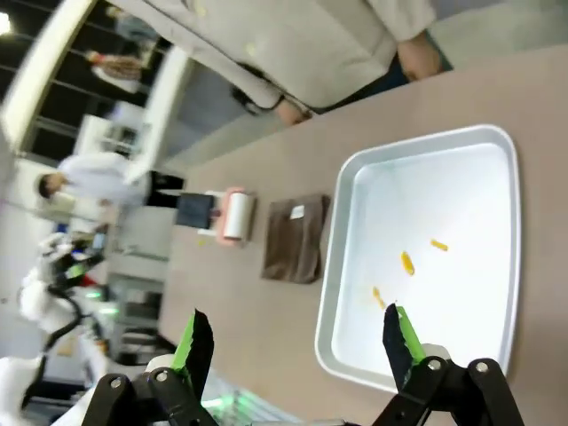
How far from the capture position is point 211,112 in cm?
329.2

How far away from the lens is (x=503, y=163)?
0.350 m

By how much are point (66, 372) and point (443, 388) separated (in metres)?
5.251

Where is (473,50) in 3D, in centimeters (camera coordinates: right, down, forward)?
(92.7, -82.9, 124.0)

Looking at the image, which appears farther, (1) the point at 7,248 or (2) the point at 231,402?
(1) the point at 7,248

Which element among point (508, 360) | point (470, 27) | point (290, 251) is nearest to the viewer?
point (508, 360)

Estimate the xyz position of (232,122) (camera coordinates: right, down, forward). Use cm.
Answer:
(-49.3, -93.0, 301.1)

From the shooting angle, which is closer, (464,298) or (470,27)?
(464,298)

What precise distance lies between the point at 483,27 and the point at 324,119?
4.289ft

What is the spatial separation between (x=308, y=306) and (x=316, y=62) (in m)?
0.459

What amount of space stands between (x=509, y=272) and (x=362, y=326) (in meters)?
0.231

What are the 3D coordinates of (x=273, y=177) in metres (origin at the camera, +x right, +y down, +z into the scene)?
(-0.023, -0.096, 0.732)

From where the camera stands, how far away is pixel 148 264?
3.360m

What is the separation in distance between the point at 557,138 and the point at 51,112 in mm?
5268

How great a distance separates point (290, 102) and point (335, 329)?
0.605m

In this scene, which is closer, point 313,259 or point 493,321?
point 493,321

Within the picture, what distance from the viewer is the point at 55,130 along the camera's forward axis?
148.41 inches

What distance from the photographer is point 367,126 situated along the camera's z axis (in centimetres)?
55.2

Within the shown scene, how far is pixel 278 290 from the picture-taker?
0.631m

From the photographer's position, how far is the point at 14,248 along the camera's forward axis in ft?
11.455

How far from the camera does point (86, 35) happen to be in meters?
3.739

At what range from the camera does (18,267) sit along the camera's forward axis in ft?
11.552

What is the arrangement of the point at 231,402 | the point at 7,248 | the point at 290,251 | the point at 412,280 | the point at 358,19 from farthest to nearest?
the point at 7,248 → the point at 231,402 → the point at 290,251 → the point at 358,19 → the point at 412,280
